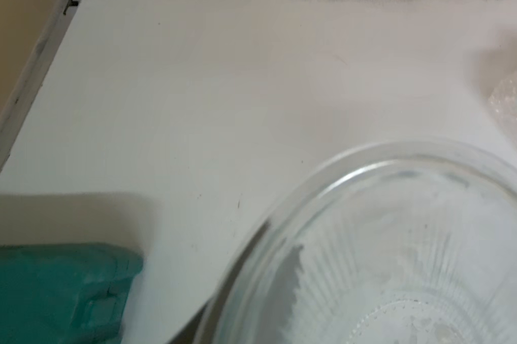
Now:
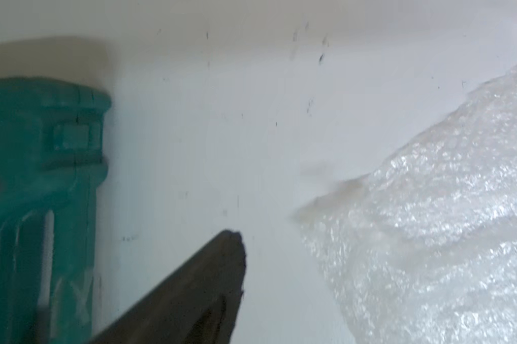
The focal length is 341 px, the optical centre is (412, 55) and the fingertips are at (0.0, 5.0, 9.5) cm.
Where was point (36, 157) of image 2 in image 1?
[63, 338]
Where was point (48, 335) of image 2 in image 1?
out of view
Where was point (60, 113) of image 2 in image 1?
[96, 288]
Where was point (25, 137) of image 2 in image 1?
[60, 315]
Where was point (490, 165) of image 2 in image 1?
out of view
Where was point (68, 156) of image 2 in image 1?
[90, 333]
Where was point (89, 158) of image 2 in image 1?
[107, 333]
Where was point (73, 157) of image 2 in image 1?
[94, 333]
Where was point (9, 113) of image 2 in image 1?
[55, 288]
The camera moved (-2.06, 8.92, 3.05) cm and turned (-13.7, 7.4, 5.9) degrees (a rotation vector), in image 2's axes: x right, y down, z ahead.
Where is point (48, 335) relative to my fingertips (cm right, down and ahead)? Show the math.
Match in image 1: out of view, so can't triangulate
Depth by eye: about 20.3 cm
Right of the camera: about -21.8 cm
Down from the camera: about 15.7 cm
From the fingertips = (right, down, depth) - fingertips = (-21.8, 15.7, 20.3) - (0.0, 5.0, 9.5) = (-21.8, 10.7, 10.8) cm
Would the fingertips close on that exact spot? no
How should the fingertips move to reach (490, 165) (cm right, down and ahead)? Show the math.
Match in image 1: out of view, so can't triangulate
Depth by eye: about 29.0 cm
Right of the camera: about 6.7 cm
Down from the camera: about 8.7 cm
From the fingertips = (right, down, depth) - fingertips = (6.7, 8.7, 29.0) - (0.0, 5.0, 9.5) = (6.7, 3.7, 19.5) cm
Would the fingertips close on that exact spot? no
